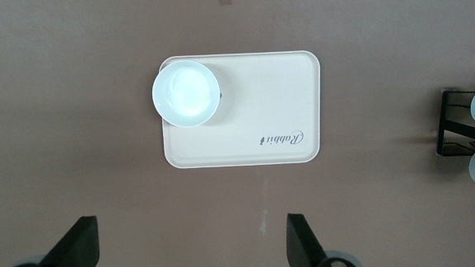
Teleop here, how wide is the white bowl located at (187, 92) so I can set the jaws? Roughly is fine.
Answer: Looks like 12 cm.
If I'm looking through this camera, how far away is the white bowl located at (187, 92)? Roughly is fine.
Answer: Its depth is about 60 cm.
